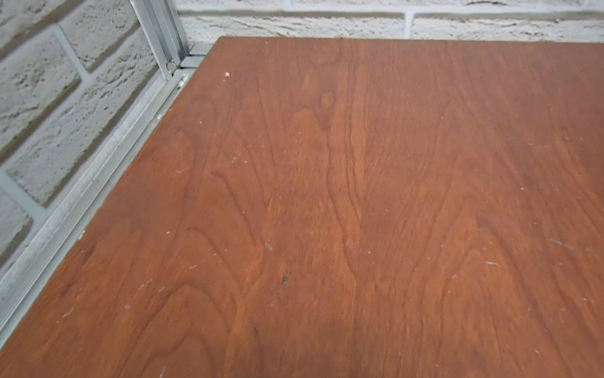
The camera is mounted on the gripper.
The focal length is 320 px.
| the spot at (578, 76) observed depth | 0.296 metres |
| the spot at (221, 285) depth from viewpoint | 0.190 metres |
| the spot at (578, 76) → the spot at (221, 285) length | 0.365 metres |
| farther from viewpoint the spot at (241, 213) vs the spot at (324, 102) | the spot at (324, 102) |
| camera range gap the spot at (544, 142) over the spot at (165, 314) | 0.061 metres |
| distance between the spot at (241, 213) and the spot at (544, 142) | 0.240 metres |
